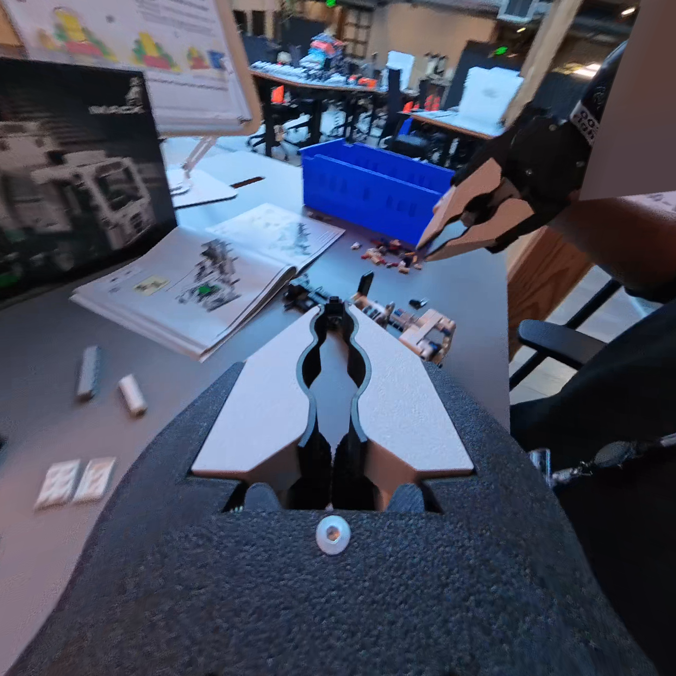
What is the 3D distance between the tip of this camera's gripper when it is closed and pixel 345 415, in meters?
0.144

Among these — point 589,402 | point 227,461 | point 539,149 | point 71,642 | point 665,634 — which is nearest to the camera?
point 71,642

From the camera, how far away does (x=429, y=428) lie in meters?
0.074

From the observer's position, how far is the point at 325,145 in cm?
61.2

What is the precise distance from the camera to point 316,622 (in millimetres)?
41

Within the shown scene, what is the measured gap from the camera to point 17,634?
0.145m

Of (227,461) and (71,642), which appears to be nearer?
(71,642)

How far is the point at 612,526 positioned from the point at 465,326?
0.244 metres

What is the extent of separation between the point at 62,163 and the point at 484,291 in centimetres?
56.0

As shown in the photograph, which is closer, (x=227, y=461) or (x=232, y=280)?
(x=227, y=461)

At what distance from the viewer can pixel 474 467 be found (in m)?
0.065

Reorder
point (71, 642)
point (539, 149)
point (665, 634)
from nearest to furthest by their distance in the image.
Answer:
point (71, 642) → point (665, 634) → point (539, 149)

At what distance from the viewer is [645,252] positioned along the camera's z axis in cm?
32.5

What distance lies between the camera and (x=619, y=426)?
24.0 centimetres

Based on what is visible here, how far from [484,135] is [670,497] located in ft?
9.550

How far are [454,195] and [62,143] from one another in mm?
373

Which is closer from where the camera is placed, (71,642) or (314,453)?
(71,642)

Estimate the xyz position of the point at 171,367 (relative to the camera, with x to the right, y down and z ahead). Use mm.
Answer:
(-159, 28, 271)

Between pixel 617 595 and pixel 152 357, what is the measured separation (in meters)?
0.415

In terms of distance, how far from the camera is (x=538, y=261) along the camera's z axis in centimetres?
81.7

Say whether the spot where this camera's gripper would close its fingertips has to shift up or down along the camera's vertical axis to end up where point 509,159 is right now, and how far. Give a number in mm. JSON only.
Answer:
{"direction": "up", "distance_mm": 148}

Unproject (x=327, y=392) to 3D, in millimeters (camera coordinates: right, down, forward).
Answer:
(-10, 54, 281)

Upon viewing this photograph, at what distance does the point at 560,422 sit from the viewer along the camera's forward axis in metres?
0.294

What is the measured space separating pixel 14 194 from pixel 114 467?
264mm

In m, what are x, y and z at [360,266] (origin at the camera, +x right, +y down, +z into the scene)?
(0.037, -0.117, 0.467)

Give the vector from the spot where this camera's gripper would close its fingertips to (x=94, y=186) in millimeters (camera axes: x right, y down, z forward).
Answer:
(-262, -149, 153)

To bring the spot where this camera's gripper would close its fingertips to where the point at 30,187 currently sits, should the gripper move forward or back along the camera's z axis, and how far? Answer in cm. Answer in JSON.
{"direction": "forward", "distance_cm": 11.0}
